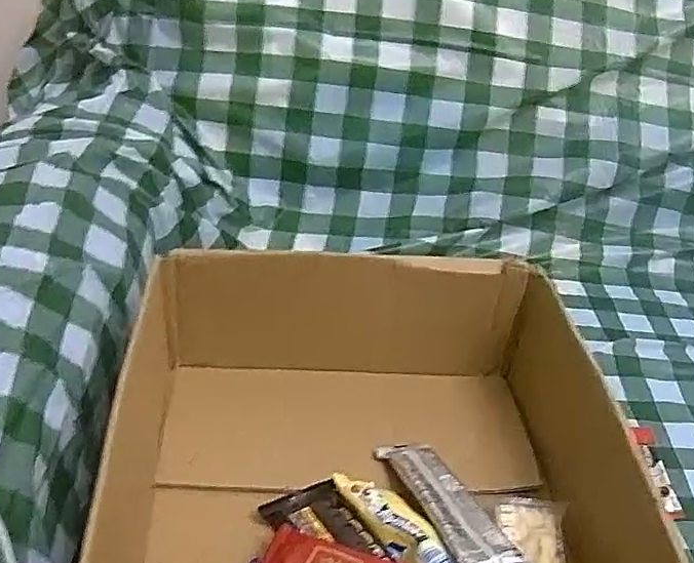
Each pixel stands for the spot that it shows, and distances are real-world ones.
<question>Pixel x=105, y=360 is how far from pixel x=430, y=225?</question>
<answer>41.5 cm</answer>
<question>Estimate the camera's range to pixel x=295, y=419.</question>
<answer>53.7 cm</answer>
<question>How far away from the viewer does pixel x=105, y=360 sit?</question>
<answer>48.1 cm</answer>
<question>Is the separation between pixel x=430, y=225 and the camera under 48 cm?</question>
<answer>no</answer>
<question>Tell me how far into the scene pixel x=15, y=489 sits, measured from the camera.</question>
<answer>33.2 cm</answer>
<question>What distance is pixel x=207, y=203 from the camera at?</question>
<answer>76.3 cm</answer>
